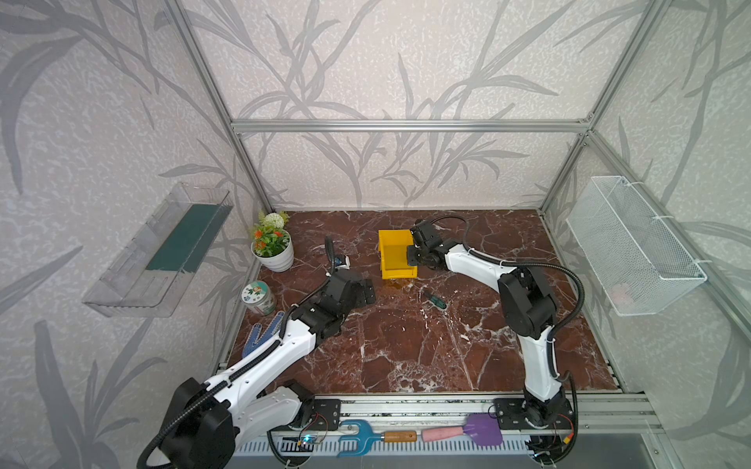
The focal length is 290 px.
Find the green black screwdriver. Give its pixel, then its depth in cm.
(439, 301), 94.3 cm
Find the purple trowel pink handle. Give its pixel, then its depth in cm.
(484, 429), 72.8 cm
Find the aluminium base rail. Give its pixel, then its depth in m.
(370, 420), 0.753 m
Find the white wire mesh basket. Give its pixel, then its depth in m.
(653, 276), 0.616 m
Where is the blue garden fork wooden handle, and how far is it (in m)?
(365, 437), 0.702 m
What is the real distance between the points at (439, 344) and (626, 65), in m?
0.96
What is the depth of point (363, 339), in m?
0.89
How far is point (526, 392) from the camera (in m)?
0.68
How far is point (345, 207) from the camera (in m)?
1.27
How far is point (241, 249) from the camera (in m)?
1.08
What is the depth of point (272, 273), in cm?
103.2
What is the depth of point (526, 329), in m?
0.55
